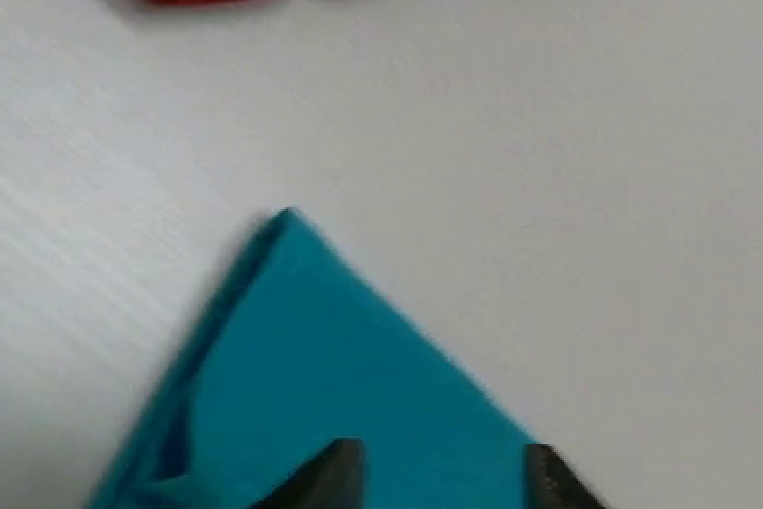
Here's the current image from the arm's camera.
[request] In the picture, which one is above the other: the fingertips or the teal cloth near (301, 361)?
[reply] The teal cloth near (301, 361)
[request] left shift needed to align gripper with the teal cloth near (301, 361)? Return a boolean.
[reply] True
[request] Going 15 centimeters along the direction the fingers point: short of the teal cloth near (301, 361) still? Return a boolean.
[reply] False
